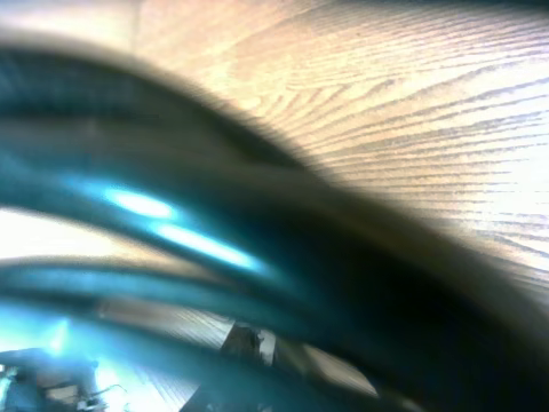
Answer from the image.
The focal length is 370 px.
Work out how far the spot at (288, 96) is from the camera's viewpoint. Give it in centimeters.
42.3 cm
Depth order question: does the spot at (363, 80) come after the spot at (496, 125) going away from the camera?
yes
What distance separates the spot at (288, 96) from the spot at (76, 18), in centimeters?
58.3 cm
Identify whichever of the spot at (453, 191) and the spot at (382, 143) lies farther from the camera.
the spot at (382, 143)
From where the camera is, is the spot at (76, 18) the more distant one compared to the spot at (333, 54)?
yes
